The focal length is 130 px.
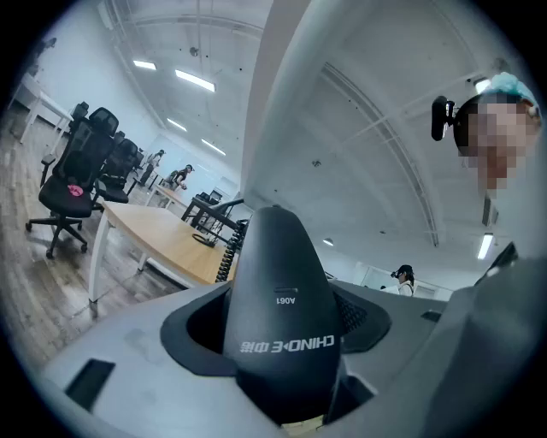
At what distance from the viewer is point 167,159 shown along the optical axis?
4.272 metres

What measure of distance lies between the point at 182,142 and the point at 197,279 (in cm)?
669.4

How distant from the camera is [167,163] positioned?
13.957ft

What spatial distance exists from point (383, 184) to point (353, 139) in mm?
1200

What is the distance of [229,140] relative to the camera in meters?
4.611

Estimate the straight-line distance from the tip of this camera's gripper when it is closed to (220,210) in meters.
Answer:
1.042

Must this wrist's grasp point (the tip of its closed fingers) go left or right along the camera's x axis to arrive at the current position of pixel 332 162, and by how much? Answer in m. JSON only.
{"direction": "right", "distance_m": 1.329}

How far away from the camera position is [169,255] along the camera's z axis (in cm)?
50.1

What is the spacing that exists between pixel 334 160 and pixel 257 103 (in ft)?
7.303

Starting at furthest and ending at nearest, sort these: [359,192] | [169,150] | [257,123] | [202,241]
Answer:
[169,150] → [359,192] → [257,123] → [202,241]

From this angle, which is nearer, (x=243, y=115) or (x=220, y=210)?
(x=220, y=210)

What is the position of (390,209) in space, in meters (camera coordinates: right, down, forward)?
(2.892, -0.229, 2.621)

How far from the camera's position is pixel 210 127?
427.2 cm

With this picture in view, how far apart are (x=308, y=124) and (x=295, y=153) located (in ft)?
3.061

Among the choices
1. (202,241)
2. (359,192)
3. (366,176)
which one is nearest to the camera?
(202,241)

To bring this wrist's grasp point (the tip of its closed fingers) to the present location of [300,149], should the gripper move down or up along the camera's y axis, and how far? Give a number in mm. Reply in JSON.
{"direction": "up", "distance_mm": 1766}

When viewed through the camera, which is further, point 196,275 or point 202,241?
point 202,241

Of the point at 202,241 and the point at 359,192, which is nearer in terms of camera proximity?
the point at 202,241

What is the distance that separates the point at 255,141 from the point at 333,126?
1532mm

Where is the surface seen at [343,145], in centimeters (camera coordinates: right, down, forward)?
(134.9, -146.1, 219.9)

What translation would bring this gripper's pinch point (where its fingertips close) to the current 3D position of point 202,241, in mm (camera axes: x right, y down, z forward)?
(-583, 133, 829)

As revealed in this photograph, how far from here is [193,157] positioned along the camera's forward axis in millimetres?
4846

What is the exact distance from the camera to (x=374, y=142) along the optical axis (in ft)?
5.693

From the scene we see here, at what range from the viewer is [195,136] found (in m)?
4.939

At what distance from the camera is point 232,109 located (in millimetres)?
2973

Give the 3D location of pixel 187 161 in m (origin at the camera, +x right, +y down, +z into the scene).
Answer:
(-3.815, -2.483, 4.720)

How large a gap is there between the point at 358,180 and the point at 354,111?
5.056ft
